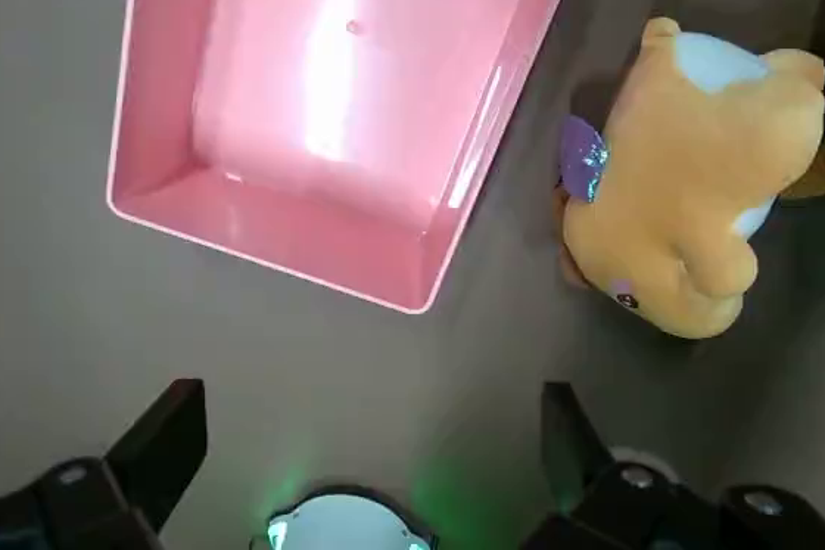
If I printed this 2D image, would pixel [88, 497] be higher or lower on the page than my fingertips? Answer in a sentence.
In the 2D image, pixel [88, 497] appears lower than the fingertips.

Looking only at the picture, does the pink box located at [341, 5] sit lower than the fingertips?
No.

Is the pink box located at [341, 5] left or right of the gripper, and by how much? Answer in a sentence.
The lateral move that lines the hand up with the pink box located at [341, 5] is 46 mm to the left.

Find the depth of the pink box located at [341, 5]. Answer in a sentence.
From the lens, the pink box located at [341, 5] is about 421 mm away.

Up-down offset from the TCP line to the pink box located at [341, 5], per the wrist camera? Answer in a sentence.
The TCP, moving up or down in the tool frame to center on the pink box located at [341, 5], needs to go 163 mm up.

